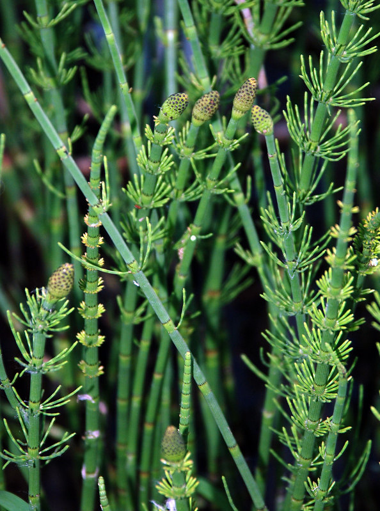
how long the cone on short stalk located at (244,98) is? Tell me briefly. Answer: Best guess, 1.9 cm.
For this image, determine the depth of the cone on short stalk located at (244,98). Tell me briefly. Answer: 35.4 cm or so.
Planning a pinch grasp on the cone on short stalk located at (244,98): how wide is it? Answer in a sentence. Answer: My estimate is 0.8 cm.
